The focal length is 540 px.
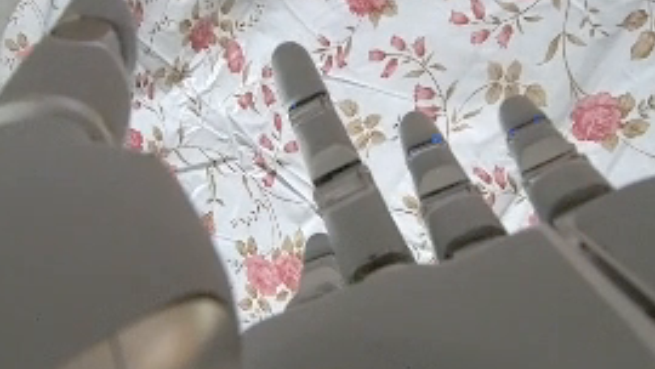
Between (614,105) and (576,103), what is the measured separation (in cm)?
3.5

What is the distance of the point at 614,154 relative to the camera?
544mm

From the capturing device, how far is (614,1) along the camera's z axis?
516 mm

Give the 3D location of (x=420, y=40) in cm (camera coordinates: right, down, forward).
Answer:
(10.8, -15.5, 61.4)

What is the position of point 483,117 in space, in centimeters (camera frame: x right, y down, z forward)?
(17.4, -7.0, 59.9)

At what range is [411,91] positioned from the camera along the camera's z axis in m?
0.632

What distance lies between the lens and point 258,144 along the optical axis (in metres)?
0.733

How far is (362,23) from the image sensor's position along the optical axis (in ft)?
2.084

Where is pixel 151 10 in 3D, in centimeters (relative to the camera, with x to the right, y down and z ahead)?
(-26.3, -24.0, 78.0)

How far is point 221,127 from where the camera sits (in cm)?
75.4

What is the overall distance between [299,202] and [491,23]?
318 mm

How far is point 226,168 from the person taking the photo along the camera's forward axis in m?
0.762

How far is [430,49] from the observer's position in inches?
24.12

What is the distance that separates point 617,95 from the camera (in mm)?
531
